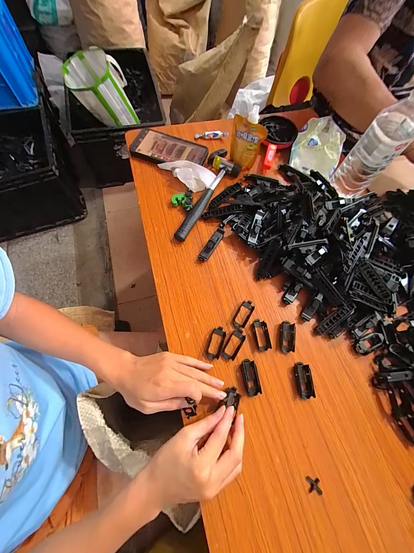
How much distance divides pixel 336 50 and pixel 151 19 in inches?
71.28

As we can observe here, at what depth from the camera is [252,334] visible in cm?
35.8

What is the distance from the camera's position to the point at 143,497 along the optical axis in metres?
0.233

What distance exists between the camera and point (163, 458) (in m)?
0.246

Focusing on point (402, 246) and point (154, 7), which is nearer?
point (402, 246)

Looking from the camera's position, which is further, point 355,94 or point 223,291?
point 355,94

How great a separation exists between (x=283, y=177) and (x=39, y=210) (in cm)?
120.0

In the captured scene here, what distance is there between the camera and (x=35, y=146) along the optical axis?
1.103 meters

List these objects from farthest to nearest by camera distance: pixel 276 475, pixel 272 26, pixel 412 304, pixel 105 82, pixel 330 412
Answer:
pixel 272 26, pixel 105 82, pixel 412 304, pixel 330 412, pixel 276 475

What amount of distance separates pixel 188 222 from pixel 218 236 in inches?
2.48

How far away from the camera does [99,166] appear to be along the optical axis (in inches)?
47.26

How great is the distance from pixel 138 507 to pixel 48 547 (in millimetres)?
114

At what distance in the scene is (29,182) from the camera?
89.1 cm

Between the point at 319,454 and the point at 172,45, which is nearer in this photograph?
the point at 319,454

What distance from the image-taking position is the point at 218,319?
0.363 m

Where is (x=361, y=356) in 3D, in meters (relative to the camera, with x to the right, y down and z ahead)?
(0.254, 0.131, 0.357)

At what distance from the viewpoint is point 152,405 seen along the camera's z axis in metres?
0.277

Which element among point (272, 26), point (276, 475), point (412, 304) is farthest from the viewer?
point (272, 26)

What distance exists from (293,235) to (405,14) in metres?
0.472

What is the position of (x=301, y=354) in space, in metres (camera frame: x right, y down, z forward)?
(0.153, 0.125, 0.351)

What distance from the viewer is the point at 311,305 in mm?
363

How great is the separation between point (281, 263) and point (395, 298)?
0.678 feet

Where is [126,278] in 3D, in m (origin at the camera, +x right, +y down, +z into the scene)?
(-0.393, 0.011, 1.050)
